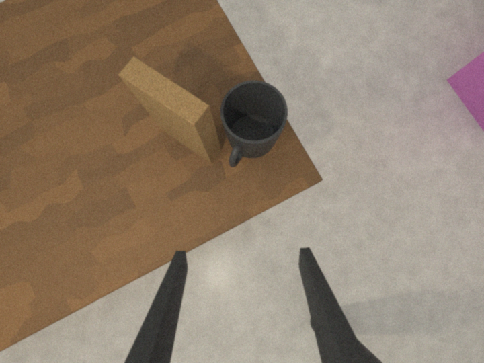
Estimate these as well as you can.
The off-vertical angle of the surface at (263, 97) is 3°.
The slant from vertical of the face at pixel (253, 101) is 4°.
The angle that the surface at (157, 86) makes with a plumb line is 90°.
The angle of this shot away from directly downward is 10°.
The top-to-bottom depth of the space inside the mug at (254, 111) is 9.7 cm.
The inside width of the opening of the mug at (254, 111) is 8.7 cm.
